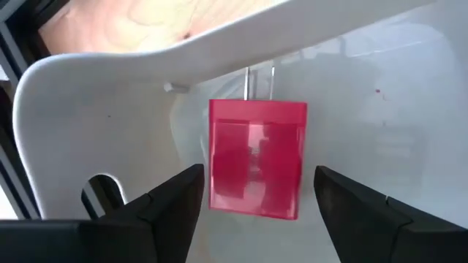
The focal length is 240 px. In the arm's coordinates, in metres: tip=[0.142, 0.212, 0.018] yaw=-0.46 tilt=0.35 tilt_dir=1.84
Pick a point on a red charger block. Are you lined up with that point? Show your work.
Red charger block: pixel (256, 156)
Where the gripper would land: (258, 175)
Offset right in the picture ≈ 0.000 m
Offset up in the picture ≈ 0.009 m
Picture right, in the arm's axes = (cos(yaw), sin(yaw)) = (cos(-0.46), sin(-0.46)) = (0.896, -0.444)
Picture up, in the arm's axes = (-sin(yaw), cos(yaw)) = (0.444, 0.896)
Move = offset right × picture right + offset up × picture up = 0.000 × (0.896, -0.444) + 0.009 × (0.444, 0.896) = (0.004, 0.008) m
Target = tip + move = (0.142, 0.212) + (0.004, 0.008) = (0.146, 0.220) m
Length of the move = √(0.004² + 0.008²) = 0.009 m
Lined up (within 0.02 m)? 0.009 < 0.02, so yes
